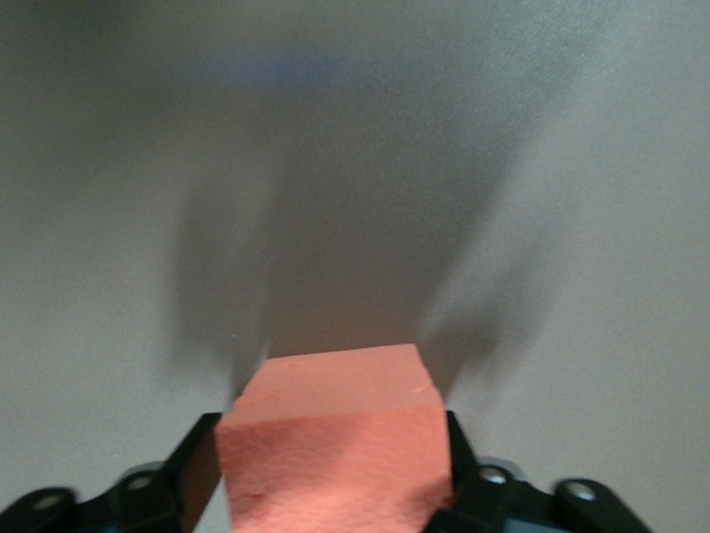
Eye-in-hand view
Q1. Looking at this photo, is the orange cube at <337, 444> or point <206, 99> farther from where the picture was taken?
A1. point <206, 99>

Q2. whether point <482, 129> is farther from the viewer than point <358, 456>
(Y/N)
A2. Y

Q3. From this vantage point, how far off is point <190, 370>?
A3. approx. 17.0 centimetres

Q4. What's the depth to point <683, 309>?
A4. approx. 16.3 centimetres

